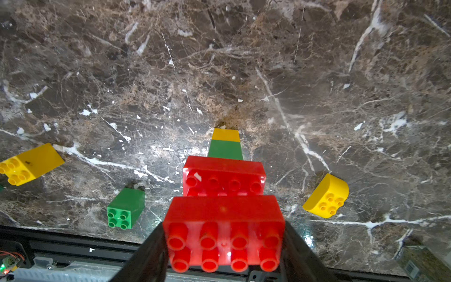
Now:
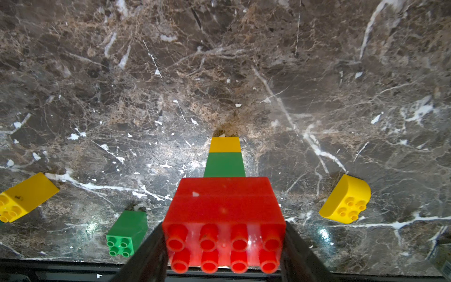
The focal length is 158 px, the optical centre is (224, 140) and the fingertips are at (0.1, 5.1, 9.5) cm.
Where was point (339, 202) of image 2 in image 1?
[321, 197]
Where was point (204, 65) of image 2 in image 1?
[214, 61]
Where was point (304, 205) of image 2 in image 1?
[290, 198]
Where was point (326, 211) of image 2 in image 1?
[309, 205]
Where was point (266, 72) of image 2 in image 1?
[267, 74]
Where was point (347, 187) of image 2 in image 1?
[328, 185]
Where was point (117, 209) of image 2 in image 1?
[117, 185]
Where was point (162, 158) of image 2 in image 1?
[166, 141]
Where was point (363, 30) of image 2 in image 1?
[353, 48]
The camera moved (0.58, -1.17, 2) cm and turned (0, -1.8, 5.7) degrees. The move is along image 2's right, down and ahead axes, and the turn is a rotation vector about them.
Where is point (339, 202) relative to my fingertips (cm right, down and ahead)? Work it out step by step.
Same point in image 1: (321, 197)
Lens distortion: small
Corrected for the turn = (321, 197) rotated by (0, 1.8, -5.7) degrees = (333, 188)
Disparity in y = 188 - 202 = -14 px
Pixels from centre = 188 - 140 = 48 px
Depth = (focal length * move down - pixels from centre * move ahead) / disparity = (158 * (-1.17) - 48 * 2) / (-14) = (-184.86 - 96) / (-14) = -280.86 / (-14) = 20.1 cm
Right of the camera ~ 14.7 cm
Down from the camera ~ 7.4 cm
From the fingertips = (right, down, depth) - fingertips = (14.7, 7.4, 20.1) - (0.1, 5.1, 9.5) = (14.6, 2.3, 10.6) cm
Between the fingers? no
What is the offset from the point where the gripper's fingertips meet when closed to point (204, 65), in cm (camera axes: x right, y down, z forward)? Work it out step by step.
Same point in image 1: (214, 61)
Lens distortion: small
Corrected for the turn = (214, 61) rotated by (0, 1.8, -5.7) degrees = (211, 62)
Disparity in x = 211 - 204 = 7 px, too small to triangulate
Depth by eye ~ 16.0 cm
Right of the camera ~ -2.0 cm
Down from the camera ~ -7.1 cm
From the fingertips = (right, down, depth) - fingertips = (-2.0, -7.1, 16.0) - (0.1, 5.1, 9.5) = (-2.1, -12.2, 6.5) cm
Between the fingers? no
